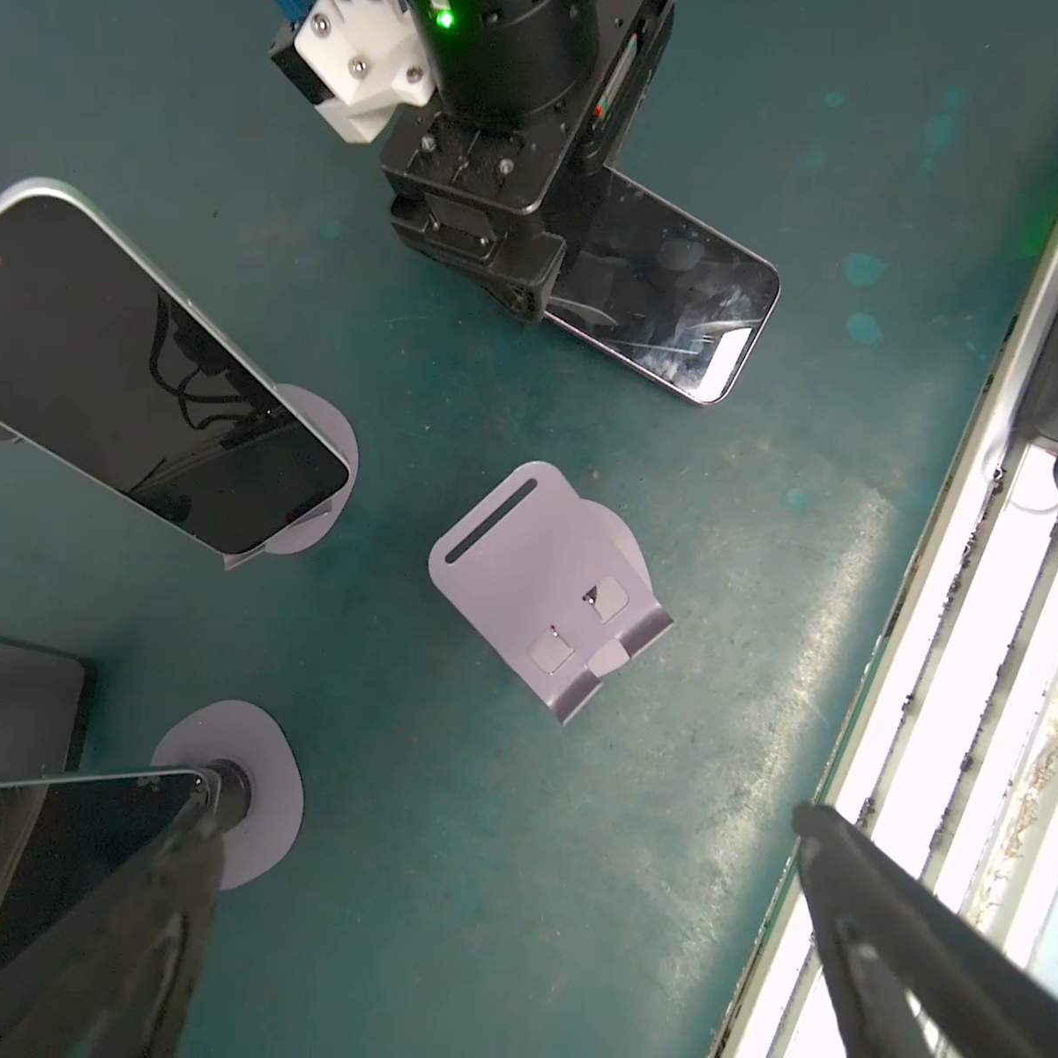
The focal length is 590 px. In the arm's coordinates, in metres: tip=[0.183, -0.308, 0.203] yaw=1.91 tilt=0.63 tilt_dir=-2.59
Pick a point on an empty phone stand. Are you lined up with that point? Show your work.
Empty phone stand: at (550, 587)
Spot straight below the gripper: (553, 708)
Gap right in the image ≈ 0.001 m
Gap up in the image ≈ 0.042 m
Image right, in the arm's axes = (cos(yaw), sin(yaw)) = (cos(1.91), sin(1.91)) = (-0.333, 0.943)
Image up, in the arm's axes = (-sin(yaw), cos(yaw)) = (-0.943, -0.333)
Move = gap right × image right + gap up × image up = 0.001 × (-0.333, 0.943) + 0.042 × (-0.943, -0.333) = (-0.040, -0.013) m
New position = tip + move = (0.183, -0.308) + (-0.040, -0.013) = (0.143, -0.321) m
Length of the move = √((-0.040)² + (-0.013)²) = 0.042 m
Lined up (within 0.02 m)? 0.042 ≥ 0.02, so no
